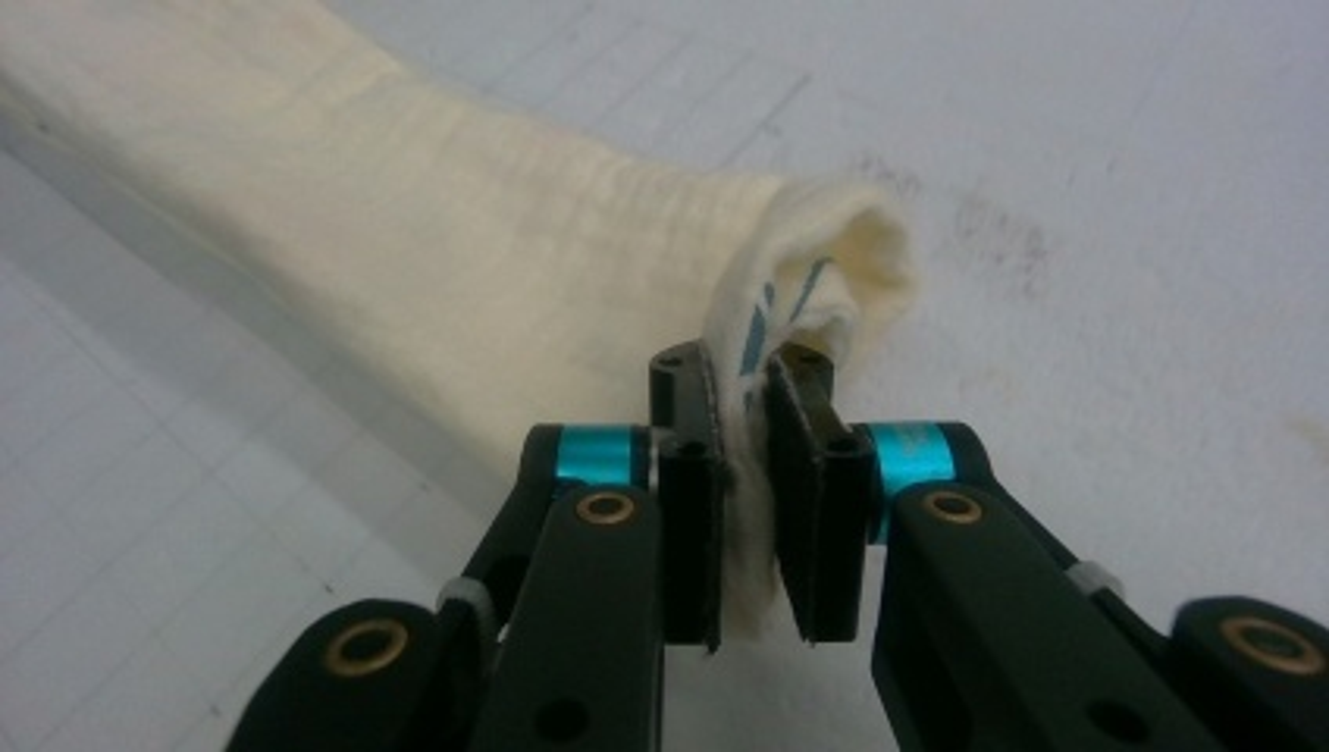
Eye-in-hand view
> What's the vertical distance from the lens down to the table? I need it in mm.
The camera is at 114 mm.
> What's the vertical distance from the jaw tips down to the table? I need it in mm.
I'd estimate 15 mm.
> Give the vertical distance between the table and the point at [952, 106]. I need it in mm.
It's 0 mm up.
